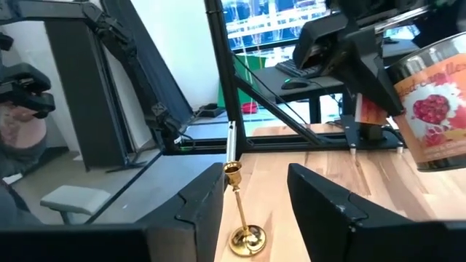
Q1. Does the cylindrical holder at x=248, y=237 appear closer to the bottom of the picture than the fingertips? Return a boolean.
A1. True

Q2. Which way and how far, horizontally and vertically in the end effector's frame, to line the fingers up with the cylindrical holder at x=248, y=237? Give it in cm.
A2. Right by 0.8 cm; down by 26.8 cm

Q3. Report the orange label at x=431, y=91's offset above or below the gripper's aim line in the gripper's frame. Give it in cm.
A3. Up by 2.3 cm

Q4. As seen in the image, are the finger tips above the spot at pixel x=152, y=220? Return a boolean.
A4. True

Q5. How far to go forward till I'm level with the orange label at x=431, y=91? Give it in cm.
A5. Approximately 7.6 cm

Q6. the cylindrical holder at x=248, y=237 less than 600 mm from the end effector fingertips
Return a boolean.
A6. True

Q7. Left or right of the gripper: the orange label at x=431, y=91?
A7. Right

